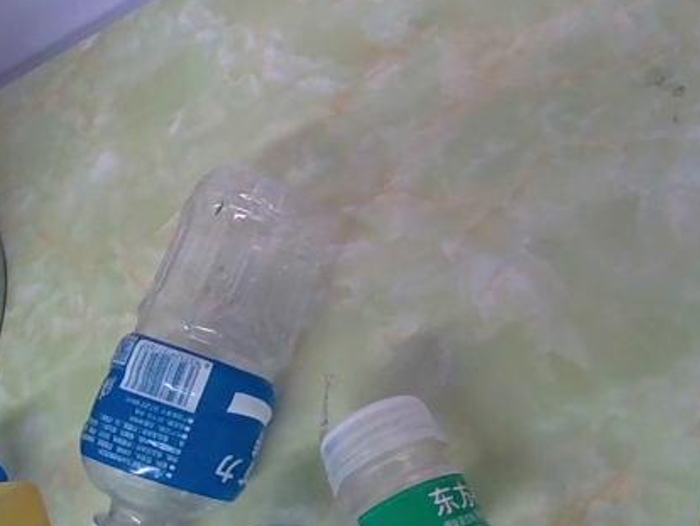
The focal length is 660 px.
Relative to the point where the closed fingertips meet, find the position of the blue-labelled bottle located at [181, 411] along the camera axes x right, y down, z forward. Give the answer in centimeters.
(-6.3, 1.9, 13.3)
